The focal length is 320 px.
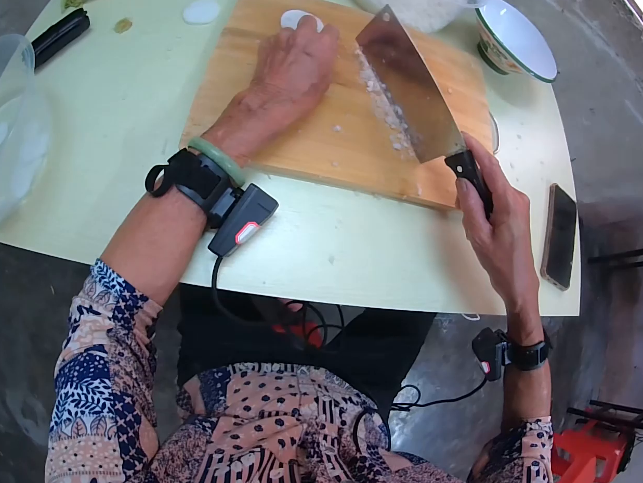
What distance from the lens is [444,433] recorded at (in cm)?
108.3

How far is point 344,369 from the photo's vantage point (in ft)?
1.57

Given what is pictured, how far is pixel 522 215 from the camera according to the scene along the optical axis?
25.5 cm

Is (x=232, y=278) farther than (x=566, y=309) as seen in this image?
No

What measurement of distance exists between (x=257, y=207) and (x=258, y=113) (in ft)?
0.27

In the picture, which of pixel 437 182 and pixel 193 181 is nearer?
pixel 193 181

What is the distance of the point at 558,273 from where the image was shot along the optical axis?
0.47 metres

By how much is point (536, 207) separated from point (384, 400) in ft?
1.29

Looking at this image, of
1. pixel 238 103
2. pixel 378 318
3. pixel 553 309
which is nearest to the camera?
pixel 238 103

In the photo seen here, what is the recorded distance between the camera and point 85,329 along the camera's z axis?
0.19 m

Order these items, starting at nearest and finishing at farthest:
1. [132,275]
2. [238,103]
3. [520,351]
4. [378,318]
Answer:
[132,275]
[238,103]
[520,351]
[378,318]

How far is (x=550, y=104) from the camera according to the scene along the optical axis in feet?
1.60

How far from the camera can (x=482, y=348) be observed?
314 millimetres

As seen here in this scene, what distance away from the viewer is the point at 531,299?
0.28 metres

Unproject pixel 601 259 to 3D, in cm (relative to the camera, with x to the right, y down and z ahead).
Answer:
(206.0, 13.8, 167.9)

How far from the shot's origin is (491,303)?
0.37 m

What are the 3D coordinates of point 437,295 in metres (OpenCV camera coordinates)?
(0.133, 0.062, 0.348)

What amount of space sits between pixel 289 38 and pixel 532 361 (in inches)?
16.80

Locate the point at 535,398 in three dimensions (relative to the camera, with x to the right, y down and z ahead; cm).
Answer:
(26.4, 19.3, 29.3)

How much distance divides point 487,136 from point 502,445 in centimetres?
41.5

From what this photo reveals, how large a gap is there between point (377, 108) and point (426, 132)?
0.07 meters

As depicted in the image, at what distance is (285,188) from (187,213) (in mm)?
111

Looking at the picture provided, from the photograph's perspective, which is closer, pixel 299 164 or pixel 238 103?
pixel 238 103
